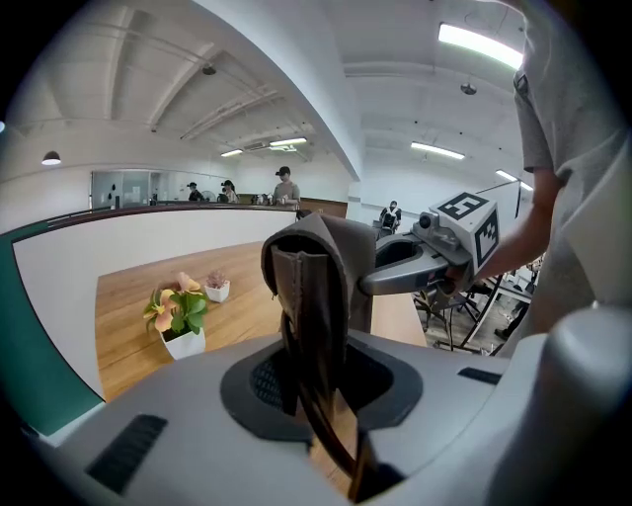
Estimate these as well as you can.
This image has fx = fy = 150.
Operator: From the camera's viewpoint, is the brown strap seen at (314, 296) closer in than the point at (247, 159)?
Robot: yes
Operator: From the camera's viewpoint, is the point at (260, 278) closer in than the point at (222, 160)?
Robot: yes
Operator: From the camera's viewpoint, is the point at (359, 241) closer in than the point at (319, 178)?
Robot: yes
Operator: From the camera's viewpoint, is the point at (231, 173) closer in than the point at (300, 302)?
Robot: no
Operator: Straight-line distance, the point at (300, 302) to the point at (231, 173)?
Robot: 25.2 feet
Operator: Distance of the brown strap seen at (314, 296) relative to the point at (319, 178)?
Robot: 18.2 feet
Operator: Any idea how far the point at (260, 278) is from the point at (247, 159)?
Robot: 23.0 feet
